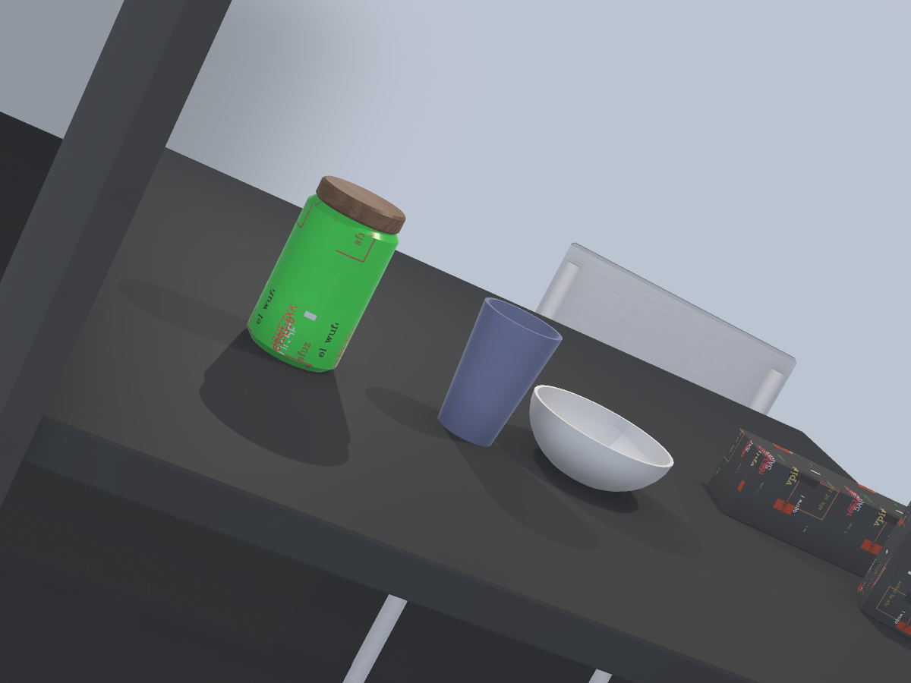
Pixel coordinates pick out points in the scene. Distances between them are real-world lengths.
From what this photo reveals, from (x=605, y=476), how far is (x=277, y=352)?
0.914 ft

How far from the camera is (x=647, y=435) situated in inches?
48.87

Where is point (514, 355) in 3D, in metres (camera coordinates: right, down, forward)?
(0.045, 0.011, 1.109)

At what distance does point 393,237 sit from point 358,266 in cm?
3.8

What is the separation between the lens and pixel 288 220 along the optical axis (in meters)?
1.59

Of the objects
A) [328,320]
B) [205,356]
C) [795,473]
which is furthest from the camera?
[795,473]

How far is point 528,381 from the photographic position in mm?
1127

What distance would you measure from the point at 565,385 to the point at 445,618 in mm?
1567

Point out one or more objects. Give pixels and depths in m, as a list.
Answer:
- cup (496,370): 1.114 m
- jar (326,275): 1.073 m

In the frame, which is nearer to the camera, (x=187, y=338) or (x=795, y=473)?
(x=187, y=338)

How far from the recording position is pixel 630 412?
1.52m

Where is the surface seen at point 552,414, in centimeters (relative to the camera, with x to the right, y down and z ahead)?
(7.7, 5.8, 115.2)

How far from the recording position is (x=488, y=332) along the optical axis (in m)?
1.11

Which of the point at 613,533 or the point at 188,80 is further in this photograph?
the point at 613,533

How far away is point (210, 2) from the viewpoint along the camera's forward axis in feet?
2.38

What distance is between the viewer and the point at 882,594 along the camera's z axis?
1.22m

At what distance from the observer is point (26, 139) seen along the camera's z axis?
16.477 feet

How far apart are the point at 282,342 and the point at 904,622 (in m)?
0.58
